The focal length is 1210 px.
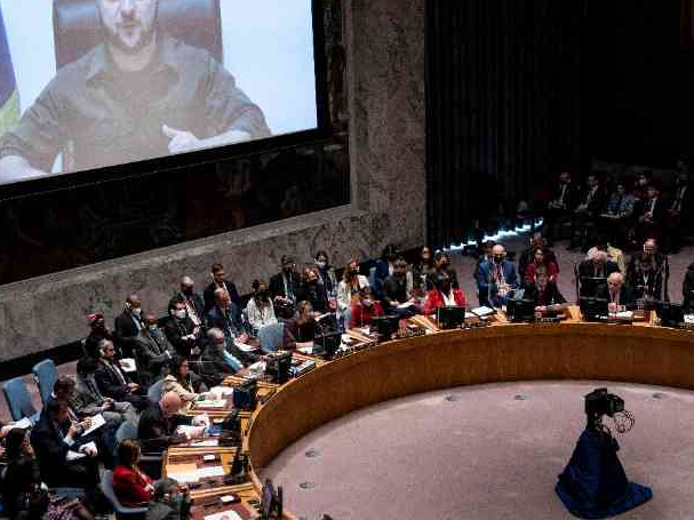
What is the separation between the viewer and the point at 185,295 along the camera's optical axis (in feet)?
43.5

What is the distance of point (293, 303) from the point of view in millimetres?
13620

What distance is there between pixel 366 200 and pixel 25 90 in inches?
220

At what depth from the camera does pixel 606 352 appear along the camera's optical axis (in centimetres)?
1288

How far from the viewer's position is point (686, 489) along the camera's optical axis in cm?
1053

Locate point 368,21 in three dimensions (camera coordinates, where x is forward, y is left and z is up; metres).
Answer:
(16.36, -0.29, 3.24)

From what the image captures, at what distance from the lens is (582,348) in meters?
12.9

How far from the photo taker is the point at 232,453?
31.7 feet

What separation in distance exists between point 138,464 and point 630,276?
6.64 meters

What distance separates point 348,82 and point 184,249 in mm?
3388

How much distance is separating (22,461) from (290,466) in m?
2.98

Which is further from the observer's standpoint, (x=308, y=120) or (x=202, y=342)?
(x=308, y=120)

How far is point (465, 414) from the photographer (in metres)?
12.3

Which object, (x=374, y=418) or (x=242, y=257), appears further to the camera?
(x=242, y=257)

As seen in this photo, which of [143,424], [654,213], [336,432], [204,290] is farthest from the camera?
[654,213]

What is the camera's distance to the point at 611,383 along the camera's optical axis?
13.0 m

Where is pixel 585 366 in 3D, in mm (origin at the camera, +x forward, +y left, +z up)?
(12987, -2557, -1137)

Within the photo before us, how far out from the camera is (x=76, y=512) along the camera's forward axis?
27.2 feet

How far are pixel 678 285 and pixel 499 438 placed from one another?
5.68 metres

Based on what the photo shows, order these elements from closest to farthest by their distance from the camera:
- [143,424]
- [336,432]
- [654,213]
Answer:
1. [143,424]
2. [336,432]
3. [654,213]

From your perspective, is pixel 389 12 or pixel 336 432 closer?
pixel 336 432

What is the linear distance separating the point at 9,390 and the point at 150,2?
17.0ft

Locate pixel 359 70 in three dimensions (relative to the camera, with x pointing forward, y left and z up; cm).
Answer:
(1650, -17, 259)
